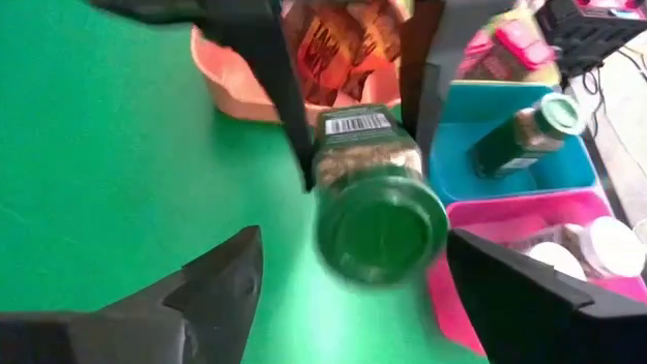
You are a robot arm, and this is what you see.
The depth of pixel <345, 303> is 31.1 centimeters.
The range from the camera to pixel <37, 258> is 27.6 centimeters.
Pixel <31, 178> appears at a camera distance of 29.7 centimeters.
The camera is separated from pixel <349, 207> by 10.2 centimeters.
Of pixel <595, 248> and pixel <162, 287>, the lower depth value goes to pixel <162, 287>.
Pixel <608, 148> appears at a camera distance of 167.1 centimeters.
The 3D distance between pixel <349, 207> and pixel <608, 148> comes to 213.3 centimeters.
